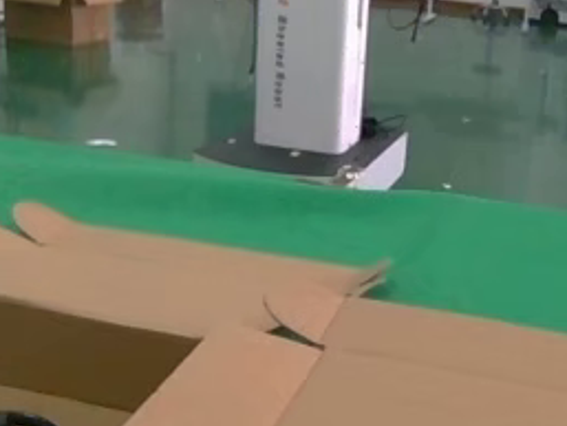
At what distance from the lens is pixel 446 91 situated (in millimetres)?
4549

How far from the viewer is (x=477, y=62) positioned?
5.17m

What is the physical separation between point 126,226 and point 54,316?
26.1 cm

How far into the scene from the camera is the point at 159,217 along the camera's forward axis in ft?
2.53

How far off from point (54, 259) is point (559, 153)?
10.873 ft

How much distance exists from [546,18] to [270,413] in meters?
6.30

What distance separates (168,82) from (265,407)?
4.30 metres

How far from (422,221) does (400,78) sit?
13.507 ft

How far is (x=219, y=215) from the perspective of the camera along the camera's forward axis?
0.78 metres

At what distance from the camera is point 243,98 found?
4.38 meters

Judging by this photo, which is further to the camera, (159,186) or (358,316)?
(159,186)

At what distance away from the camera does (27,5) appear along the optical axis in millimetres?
5454

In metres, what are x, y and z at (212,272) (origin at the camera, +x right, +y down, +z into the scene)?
(-0.048, 0.042, 0.648)

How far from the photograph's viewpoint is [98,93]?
4.41 m

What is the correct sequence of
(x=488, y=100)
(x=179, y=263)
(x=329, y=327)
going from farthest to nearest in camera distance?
1. (x=488, y=100)
2. (x=179, y=263)
3. (x=329, y=327)

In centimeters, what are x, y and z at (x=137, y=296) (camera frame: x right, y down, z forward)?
(-8.5, 5.0, 54.9)

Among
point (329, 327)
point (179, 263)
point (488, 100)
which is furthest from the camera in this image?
point (488, 100)

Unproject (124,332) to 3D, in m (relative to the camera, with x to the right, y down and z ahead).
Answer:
(-0.081, 0.062, 0.484)

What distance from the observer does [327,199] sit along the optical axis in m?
0.81

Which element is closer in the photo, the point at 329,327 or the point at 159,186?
the point at 329,327

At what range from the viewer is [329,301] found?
55.9cm

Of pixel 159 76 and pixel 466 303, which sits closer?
pixel 466 303

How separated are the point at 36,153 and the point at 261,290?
15.89 inches
